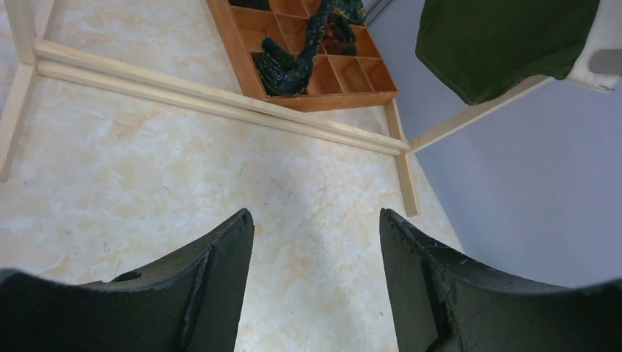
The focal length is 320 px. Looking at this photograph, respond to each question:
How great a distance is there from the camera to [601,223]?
55.6 cm

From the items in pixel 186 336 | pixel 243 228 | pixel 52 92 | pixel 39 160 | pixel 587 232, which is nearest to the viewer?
pixel 186 336

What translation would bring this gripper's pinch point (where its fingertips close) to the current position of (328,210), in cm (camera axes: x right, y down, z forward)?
(2.1, 3.7, 36.5)

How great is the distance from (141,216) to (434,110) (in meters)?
0.644

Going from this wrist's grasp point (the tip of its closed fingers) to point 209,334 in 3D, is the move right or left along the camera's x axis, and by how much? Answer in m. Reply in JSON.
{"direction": "left", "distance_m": 0.030}

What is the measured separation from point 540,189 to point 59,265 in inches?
29.80

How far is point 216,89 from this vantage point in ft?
1.427

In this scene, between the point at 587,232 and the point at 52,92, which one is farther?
the point at 587,232

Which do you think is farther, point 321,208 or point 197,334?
point 321,208

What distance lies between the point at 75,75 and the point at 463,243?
30.91 inches

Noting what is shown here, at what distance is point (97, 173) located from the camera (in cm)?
34.9

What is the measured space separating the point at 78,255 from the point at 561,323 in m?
0.387

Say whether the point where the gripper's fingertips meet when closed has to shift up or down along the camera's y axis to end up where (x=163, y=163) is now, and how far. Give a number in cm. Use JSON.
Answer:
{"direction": "up", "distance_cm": 3.4}

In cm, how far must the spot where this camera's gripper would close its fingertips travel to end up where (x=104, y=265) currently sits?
28.7

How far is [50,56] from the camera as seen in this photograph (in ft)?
1.079

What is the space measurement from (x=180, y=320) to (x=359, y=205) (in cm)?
50.0

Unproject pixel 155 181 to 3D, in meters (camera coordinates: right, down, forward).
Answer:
(-0.194, 0.007, 0.381)

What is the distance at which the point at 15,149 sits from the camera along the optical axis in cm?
31.0

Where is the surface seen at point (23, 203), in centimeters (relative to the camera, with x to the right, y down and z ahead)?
(-28.5, 2.7, 30.4)

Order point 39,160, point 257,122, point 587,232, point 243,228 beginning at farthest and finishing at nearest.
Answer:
point 587,232
point 257,122
point 39,160
point 243,228

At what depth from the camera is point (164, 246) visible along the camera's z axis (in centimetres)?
36.0

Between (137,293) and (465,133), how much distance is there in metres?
0.747

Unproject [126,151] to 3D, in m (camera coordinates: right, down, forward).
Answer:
(-0.227, -0.029, 0.375)

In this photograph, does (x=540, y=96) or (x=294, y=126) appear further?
(x=540, y=96)

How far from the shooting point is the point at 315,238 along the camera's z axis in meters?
0.480

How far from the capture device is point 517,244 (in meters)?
0.663

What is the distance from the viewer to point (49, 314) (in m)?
0.039
